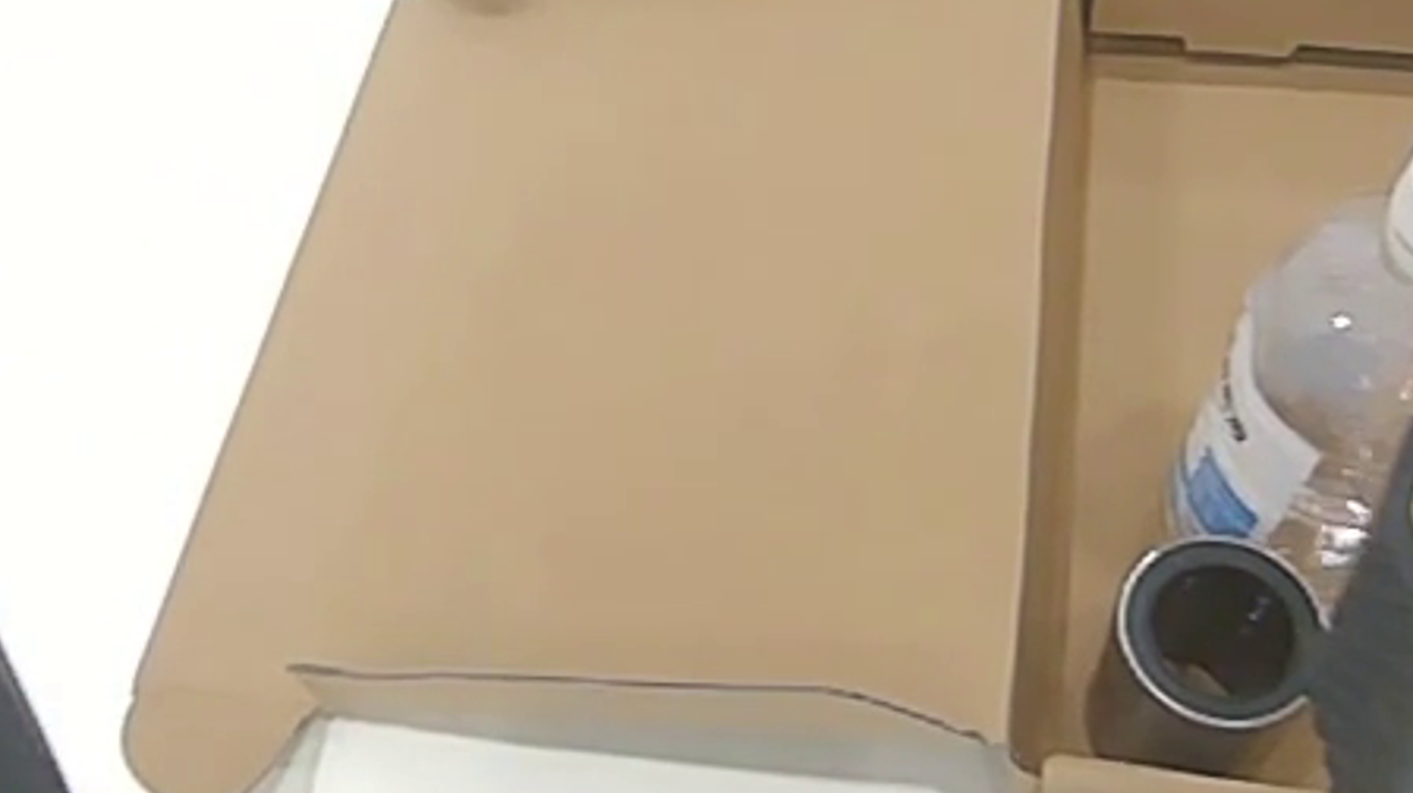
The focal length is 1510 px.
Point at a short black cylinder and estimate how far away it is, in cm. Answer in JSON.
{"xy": [1206, 665], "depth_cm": 37.8}
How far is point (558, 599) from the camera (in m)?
0.436
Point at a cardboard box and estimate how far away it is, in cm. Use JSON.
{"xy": [772, 275], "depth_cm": 47.3}
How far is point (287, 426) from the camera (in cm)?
51.1
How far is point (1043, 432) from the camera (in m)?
0.426
